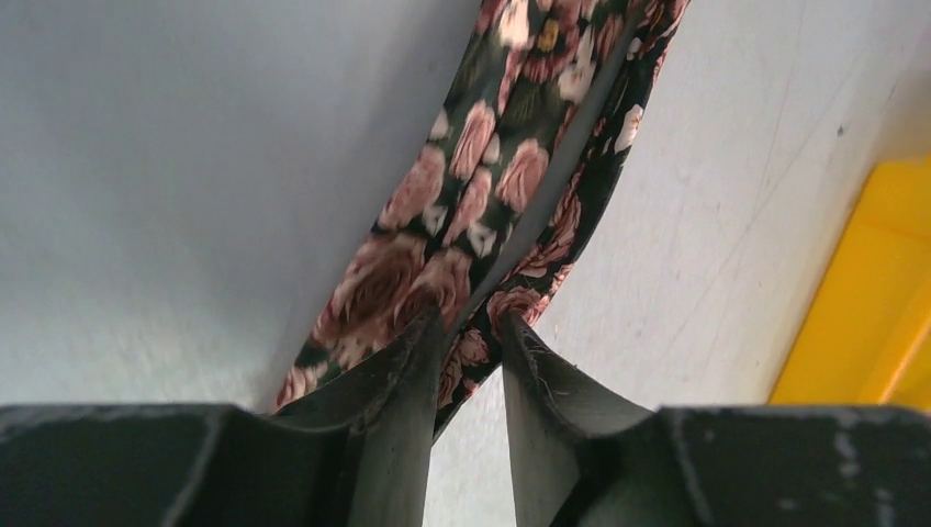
Would swinging the camera right bring the yellow tray at (857, 361) closer to the middle of the image?
=> Yes.
If I add a logo on one half, which half keeps it off the part of the yellow tray at (857, 361), left or right?
=> Left.
